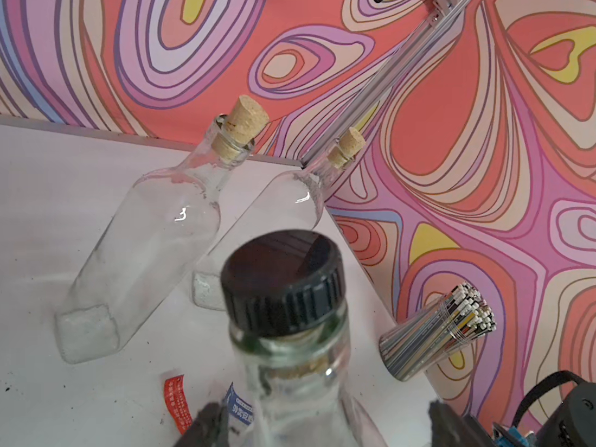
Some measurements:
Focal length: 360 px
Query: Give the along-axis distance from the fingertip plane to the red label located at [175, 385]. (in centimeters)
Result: 19.7
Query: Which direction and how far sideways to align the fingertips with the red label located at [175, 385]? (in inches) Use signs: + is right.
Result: -6.0
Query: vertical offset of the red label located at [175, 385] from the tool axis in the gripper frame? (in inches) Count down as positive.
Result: 8.9
